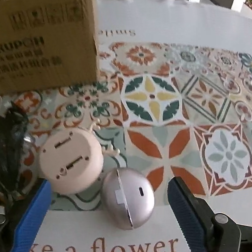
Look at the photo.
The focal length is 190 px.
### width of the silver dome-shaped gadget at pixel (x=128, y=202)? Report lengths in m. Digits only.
0.049

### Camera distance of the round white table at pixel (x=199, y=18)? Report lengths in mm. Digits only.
420

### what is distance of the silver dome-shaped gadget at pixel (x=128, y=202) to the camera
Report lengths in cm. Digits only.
16.3

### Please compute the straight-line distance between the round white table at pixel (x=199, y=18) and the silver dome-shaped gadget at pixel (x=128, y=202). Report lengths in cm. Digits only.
50.7

